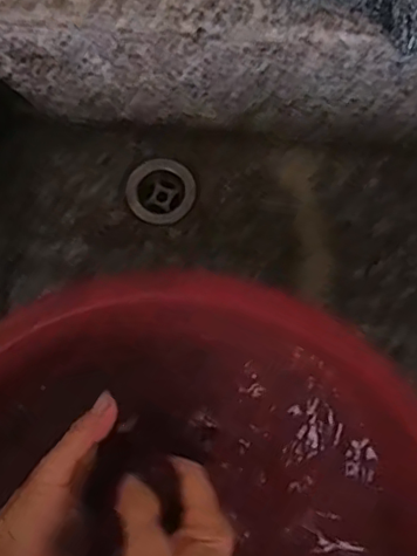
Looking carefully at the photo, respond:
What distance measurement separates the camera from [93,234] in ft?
1.89

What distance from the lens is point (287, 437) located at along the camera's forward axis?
0.48 m

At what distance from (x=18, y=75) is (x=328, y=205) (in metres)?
0.27

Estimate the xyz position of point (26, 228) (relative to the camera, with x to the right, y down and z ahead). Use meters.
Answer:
(-0.154, -0.041, 0.574)

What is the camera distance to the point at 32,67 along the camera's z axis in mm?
527

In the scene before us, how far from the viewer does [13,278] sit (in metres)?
0.56

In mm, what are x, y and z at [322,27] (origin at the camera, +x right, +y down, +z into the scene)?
(64, -140, 386)

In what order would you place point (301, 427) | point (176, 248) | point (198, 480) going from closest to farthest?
1. point (198, 480)
2. point (301, 427)
3. point (176, 248)

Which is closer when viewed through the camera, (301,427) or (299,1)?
(299,1)

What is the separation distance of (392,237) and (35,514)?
361 millimetres

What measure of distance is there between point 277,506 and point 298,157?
291 mm

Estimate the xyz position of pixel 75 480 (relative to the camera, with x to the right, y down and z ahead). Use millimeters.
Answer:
(-81, 123, 408)

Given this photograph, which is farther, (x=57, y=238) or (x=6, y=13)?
(x=57, y=238)

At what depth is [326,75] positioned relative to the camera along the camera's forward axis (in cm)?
50.5

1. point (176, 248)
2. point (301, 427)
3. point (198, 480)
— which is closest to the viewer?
point (198, 480)

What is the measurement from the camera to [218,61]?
49.9 cm

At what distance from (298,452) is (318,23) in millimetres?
283

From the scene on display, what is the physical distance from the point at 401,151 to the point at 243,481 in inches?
12.29

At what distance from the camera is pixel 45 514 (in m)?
0.39

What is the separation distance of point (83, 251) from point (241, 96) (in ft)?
0.59

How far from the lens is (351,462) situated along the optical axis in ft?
1.57

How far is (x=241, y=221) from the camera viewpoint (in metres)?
0.58

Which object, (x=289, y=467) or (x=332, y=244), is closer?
(x=289, y=467)
